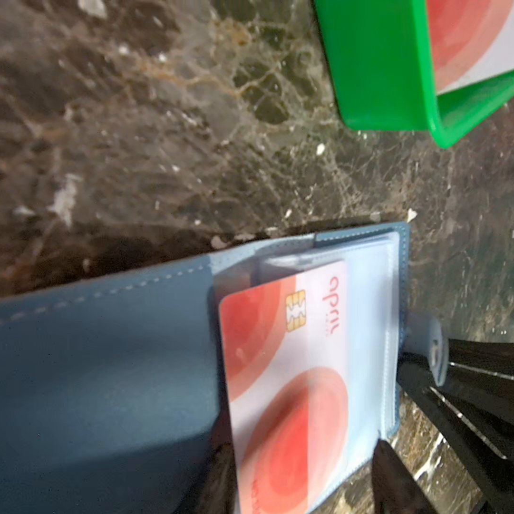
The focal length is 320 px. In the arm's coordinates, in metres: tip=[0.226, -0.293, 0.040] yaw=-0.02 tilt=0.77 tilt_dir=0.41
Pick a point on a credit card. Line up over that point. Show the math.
Credit card: pixel (288, 385)
Spot straight below the gripper: (291, 449)
Offset right in the picture ≈ 0.000 m
Offset up in the picture ≈ 0.020 m
Picture right, in the arm's axes = (cos(yaw), sin(yaw)) = (cos(-0.02), sin(-0.02)) = (1.000, -0.020)
Picture up, in the arm's axes = (-sin(yaw), cos(yaw)) = (0.020, 1.000)
Move = offset right * picture right + offset up * picture up = 0.000 * (1.000, -0.020) + 0.020 * (0.020, 1.000) = (0.000, 0.020) m
New position = tip + move = (0.226, -0.293) + (0.000, 0.020) = (0.226, -0.273) m
Length of the move = sqrt(0.000^2 + 0.020^2) = 0.02000 m
Lined up already (within 0.02 m)? 0.02000 >= 0.02, so no
